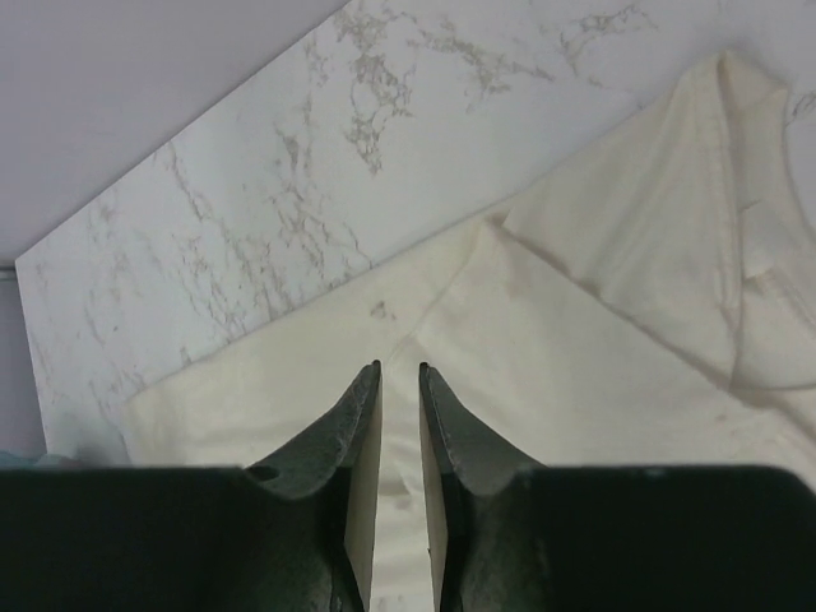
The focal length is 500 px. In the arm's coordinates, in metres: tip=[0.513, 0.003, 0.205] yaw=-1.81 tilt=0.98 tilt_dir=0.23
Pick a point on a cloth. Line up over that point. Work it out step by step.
Cloth: at (621, 315)
Spot straight below the gripper: (575, 331)
Error right in the picture ≈ 0.027 m
Error up in the picture ≈ 0.011 m
Picture right, in the arm's axes = (cos(yaw), sin(yaw)) = (cos(-1.81), sin(-1.81)) = (-0.237, -0.972)
Picture up, in the arm's axes = (-sin(yaw), cos(yaw)) = (0.972, -0.237)
Move = error right × picture right + error up × picture up = 0.027 × (-0.237, -0.972) + 0.011 × (0.972, -0.237) = (0.004, -0.029) m
Goal = tip + move = (0.513, 0.003) + (0.004, -0.029) = (0.517, -0.026) m
Distance to move = √(0.004² + (-0.029)²) = 0.029 m
Lined up already (within 0.02 m)? 0.029 ≥ 0.02, so no
